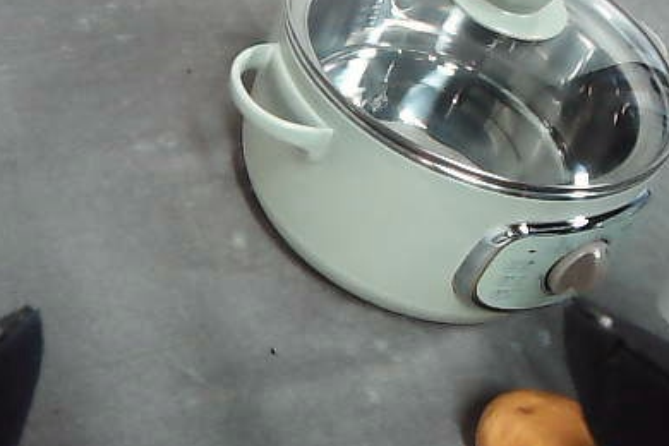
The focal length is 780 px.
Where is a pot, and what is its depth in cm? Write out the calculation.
Position in the image: (395, 211)
Edges: (282, 18), (624, 226)
Size in the image = √((624 − 282)² + (226 − 18)²) = 400 px
Physical size ≈ 21.1 cm
Depth = focal length × physical size ÷ size in the image = 780 × 21.1 ÷ 400 = 41.1 cm
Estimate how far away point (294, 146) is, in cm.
41.9
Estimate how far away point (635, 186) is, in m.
0.407
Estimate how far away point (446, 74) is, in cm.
54.8
